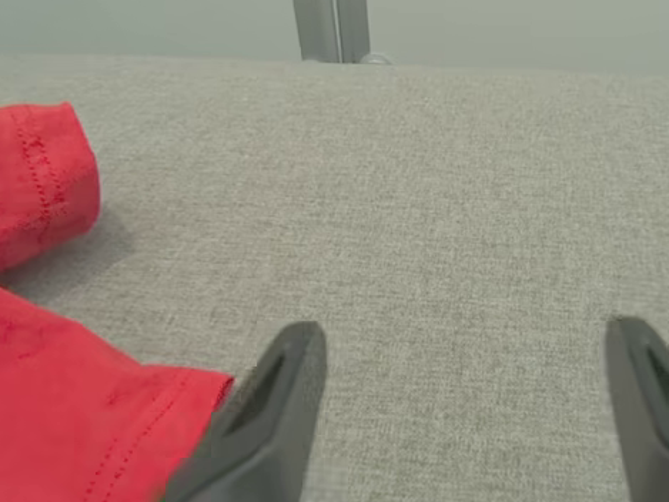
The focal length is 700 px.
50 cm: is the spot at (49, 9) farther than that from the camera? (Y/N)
Y
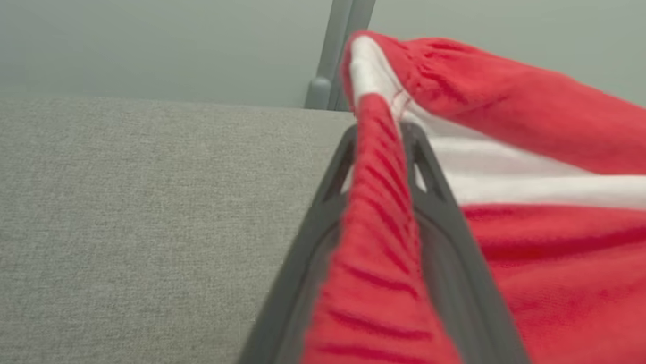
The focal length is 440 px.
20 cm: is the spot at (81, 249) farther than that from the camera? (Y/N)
Y
